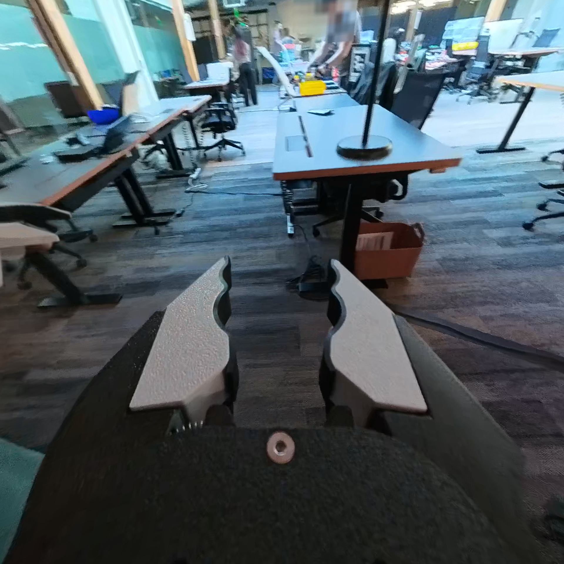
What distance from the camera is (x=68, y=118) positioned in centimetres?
265.1

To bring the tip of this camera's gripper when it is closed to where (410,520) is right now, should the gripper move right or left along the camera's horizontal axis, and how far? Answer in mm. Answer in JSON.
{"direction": "right", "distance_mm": 22}

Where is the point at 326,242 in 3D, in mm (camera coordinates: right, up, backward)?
(361, 320, -1931)

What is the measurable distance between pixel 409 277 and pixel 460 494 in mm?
1745

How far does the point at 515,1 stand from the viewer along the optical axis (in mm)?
4921

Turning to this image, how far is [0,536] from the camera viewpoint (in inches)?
7.75

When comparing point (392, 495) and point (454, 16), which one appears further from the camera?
point (454, 16)

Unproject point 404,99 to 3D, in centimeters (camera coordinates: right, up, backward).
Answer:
(76.9, 114.6, -148.4)

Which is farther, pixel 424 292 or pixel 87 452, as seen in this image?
pixel 424 292

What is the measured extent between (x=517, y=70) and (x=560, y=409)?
695.1 centimetres

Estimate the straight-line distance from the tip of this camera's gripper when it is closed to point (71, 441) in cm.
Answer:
12.1

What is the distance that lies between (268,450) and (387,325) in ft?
0.192

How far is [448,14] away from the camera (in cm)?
491.6

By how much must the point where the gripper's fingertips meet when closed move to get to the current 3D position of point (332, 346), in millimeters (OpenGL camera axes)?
(17, -36, 75)

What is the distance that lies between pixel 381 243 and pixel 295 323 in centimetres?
86.6

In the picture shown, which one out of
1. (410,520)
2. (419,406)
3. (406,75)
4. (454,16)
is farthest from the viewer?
(454,16)

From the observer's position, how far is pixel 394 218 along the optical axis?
2.108 metres

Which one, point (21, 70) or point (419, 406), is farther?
point (21, 70)

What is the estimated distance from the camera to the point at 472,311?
1.354 metres

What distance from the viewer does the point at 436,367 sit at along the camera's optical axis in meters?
0.071

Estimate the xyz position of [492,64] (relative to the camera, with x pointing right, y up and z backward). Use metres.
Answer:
(4.018, 4.141, -4.511)

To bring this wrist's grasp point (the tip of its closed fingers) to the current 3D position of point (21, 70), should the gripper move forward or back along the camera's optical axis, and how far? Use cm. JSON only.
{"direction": "forward", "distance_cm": 245.0}

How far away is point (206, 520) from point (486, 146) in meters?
4.520

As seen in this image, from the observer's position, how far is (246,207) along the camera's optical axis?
8.088 ft

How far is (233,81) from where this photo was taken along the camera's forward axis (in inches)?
193.58

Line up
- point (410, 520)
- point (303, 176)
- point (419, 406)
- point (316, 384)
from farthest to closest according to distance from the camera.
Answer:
1. point (316, 384)
2. point (303, 176)
3. point (419, 406)
4. point (410, 520)

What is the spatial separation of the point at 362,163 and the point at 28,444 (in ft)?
6.200
